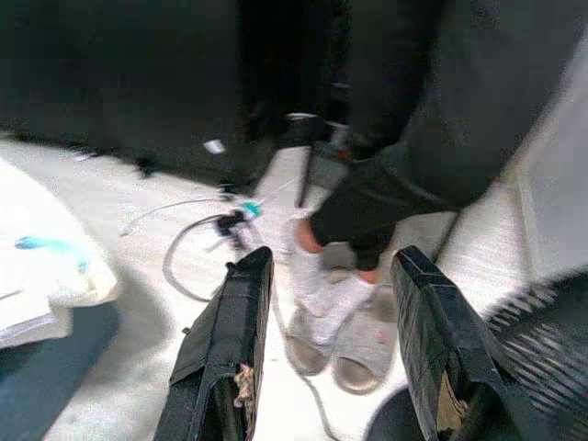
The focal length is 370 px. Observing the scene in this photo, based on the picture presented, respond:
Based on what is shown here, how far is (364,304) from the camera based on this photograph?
804mm

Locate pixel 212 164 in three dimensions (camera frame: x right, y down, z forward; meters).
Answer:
(-0.214, -0.136, 0.995)

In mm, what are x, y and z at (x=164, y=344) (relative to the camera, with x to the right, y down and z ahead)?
(-270, 268, 785)

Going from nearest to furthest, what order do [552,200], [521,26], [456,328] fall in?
[456,328] → [521,26] → [552,200]

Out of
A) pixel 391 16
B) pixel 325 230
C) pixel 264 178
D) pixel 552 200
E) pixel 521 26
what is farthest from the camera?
pixel 264 178

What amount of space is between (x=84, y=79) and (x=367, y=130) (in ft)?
2.39

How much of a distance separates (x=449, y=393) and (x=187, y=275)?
2.888 feet

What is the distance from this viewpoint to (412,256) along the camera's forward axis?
0.10 metres

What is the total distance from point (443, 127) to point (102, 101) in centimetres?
84.6

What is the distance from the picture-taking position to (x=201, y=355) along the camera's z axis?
67 millimetres

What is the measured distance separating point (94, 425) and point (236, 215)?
52.8cm

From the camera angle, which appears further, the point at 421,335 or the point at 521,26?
the point at 521,26

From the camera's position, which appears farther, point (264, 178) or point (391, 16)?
point (264, 178)

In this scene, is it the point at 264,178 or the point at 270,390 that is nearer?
the point at 270,390

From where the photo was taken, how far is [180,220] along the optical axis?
3.290ft

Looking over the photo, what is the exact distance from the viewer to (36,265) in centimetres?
41.8

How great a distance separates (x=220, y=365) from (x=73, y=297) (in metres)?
0.47

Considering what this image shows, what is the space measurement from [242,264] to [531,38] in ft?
1.37

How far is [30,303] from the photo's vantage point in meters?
0.38

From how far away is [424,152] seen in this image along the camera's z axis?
1.536ft

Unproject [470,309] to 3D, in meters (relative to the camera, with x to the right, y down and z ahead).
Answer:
(0.037, 0.019, 0.078)

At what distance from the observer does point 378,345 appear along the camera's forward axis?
0.74 meters

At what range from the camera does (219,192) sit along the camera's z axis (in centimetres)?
107.8
